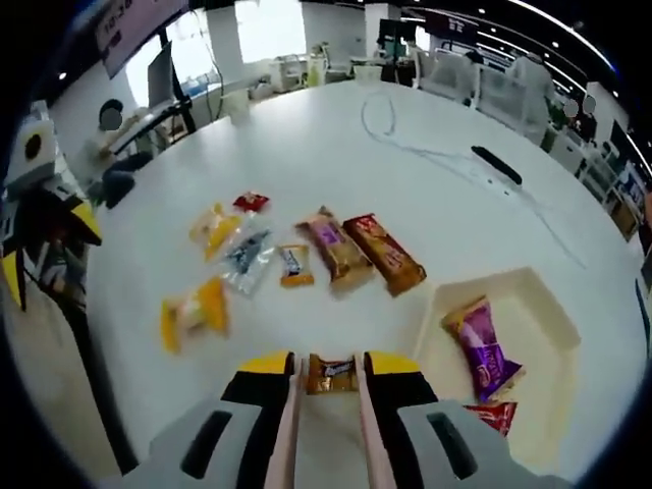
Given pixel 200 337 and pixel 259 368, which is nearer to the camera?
pixel 259 368

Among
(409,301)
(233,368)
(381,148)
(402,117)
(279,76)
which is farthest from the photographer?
(279,76)

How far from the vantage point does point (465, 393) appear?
0.11 metres

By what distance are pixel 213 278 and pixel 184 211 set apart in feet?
0.48

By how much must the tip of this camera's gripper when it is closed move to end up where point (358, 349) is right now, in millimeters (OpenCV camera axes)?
(9, 15, 16)

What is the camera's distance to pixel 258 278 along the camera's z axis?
179 millimetres

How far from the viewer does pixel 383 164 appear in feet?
0.91

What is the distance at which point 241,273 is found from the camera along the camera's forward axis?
17.5 centimetres

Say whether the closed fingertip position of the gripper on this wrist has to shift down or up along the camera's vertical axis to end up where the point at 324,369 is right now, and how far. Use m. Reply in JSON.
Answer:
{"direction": "down", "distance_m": 0.024}

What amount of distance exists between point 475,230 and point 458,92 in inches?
70.85

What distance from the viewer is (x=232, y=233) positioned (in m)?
0.19

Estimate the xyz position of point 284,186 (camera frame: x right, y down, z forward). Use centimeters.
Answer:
(-5.6, -8.1, 25.7)

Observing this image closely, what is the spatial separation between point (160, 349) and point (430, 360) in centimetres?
23.1

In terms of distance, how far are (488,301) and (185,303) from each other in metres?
0.26

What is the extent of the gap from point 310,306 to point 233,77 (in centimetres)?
500.4

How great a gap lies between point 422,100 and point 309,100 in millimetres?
370

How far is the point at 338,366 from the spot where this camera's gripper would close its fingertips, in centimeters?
2.3

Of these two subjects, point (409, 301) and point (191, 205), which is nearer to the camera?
point (409, 301)

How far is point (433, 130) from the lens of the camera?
36.3 cm

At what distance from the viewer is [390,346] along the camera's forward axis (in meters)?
0.14

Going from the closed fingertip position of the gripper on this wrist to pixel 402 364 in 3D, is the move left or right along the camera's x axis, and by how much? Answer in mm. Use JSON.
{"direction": "right", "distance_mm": 23}

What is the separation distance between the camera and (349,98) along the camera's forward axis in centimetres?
51.3

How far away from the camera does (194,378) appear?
5.06 inches

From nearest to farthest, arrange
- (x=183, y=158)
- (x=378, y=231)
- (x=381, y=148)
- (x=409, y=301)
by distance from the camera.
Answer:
1. (x=409, y=301)
2. (x=378, y=231)
3. (x=381, y=148)
4. (x=183, y=158)

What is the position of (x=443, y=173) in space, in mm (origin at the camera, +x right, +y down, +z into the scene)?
(165, -114, 267)

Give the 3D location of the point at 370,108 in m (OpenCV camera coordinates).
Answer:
(0.101, -0.358, 0.445)

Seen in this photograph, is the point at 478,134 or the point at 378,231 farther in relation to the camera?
the point at 478,134
